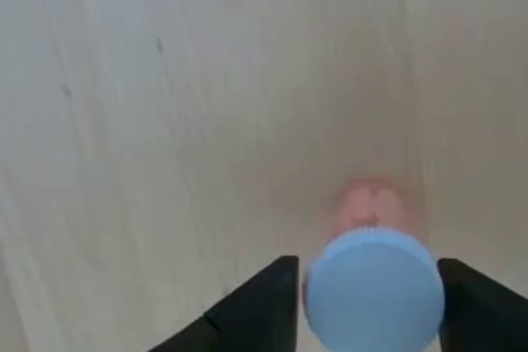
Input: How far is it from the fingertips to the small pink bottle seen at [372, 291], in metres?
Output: 0.018
